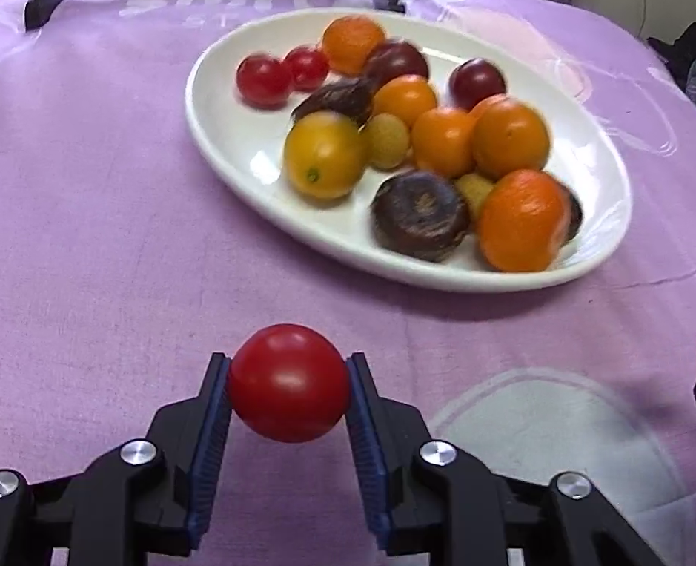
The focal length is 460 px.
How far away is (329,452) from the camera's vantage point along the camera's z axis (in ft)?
0.49

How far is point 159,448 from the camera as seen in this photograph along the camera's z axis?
7.8 cm

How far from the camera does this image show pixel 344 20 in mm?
269

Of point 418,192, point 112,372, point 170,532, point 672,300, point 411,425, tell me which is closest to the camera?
point 170,532

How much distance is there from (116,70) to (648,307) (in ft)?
1.19

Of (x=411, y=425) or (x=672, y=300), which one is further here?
(x=672, y=300)

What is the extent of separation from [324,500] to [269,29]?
0.28 metres

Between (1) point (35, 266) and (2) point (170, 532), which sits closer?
(2) point (170, 532)

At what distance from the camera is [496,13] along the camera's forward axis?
42.0 cm

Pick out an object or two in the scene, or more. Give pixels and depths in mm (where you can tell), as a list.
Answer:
- red cherry tomato (290, 383): 103 mm
- white oval plate (234, 139)

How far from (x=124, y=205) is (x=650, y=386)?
0.27 metres

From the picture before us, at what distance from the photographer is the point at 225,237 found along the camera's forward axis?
0.625ft

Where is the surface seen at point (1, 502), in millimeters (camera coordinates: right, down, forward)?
(-57, 40, 55)

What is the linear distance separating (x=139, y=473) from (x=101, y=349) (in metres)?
0.10

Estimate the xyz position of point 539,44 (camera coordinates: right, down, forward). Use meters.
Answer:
(0.205, -0.237, 0.393)

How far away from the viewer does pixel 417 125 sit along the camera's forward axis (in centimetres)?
21.7

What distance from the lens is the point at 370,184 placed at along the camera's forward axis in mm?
221

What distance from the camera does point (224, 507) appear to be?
0.13 meters
